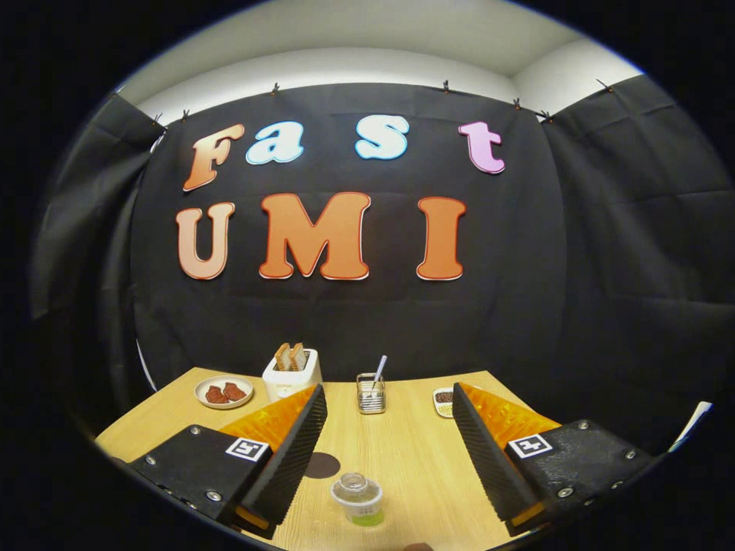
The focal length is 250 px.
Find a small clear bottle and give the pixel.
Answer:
[356, 497]

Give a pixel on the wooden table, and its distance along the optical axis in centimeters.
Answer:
(406, 458), 35.4 centimeters

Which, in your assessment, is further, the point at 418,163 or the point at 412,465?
the point at 418,163

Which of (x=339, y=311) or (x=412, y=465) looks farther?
(x=339, y=311)

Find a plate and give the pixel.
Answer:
(223,392)

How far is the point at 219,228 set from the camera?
0.747 meters

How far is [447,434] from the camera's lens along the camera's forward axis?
16.53 inches

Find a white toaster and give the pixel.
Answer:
(292,379)

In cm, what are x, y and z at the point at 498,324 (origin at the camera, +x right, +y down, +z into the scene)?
(42.3, 18.0, 72.5)

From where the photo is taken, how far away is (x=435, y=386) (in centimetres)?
65.6

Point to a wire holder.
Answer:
(371,393)

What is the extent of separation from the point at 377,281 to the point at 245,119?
943mm

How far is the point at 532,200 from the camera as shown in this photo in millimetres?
741

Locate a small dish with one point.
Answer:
(442,401)

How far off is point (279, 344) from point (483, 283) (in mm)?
689

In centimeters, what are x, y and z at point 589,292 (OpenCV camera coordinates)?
(77.2, 6.0, 62.4)

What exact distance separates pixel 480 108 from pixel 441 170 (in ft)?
1.554

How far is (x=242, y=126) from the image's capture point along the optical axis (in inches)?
29.45

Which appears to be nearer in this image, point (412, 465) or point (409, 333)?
point (412, 465)

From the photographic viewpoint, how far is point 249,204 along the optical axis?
737mm

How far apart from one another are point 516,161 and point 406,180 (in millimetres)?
475

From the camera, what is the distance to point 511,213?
2.423 ft

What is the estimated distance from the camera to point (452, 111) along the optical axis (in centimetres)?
74.4
